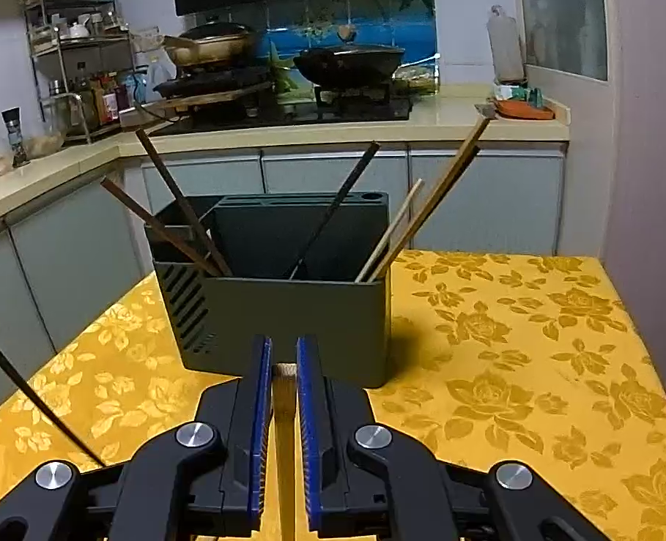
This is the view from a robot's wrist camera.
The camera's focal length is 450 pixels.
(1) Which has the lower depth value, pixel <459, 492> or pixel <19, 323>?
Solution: pixel <459, 492>
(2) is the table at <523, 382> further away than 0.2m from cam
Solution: yes
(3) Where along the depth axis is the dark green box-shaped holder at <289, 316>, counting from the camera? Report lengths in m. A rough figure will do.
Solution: ~0.39m
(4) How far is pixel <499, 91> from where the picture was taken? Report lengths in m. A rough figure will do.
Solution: ~1.29m
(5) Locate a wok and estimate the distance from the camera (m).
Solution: <351, 64>, 1.09m
